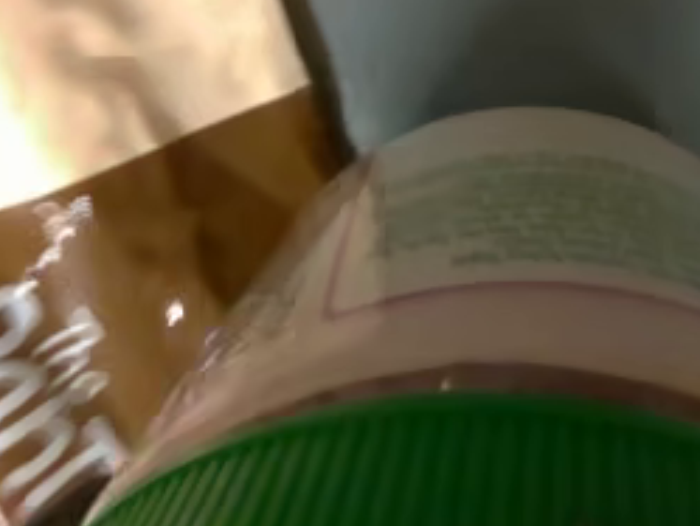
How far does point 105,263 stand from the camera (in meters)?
0.121

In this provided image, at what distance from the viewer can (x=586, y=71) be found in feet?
0.398

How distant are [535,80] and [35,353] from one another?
7.4 centimetres

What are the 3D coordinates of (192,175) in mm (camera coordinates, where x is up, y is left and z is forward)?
(11, 20, 122)

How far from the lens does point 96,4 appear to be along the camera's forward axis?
4.46 inches

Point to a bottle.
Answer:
(546, 263)

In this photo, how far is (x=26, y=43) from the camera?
0.112m

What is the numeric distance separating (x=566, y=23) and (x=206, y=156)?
2.00 inches

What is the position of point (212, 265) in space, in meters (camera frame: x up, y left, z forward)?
(0.000, 0.018, 0.127)

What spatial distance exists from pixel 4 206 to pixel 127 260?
16 mm

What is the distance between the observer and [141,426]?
131mm

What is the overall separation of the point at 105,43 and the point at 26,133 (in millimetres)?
14

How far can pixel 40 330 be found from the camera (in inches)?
4.79

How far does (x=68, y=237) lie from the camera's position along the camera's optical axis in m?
0.119

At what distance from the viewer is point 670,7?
0.378 ft
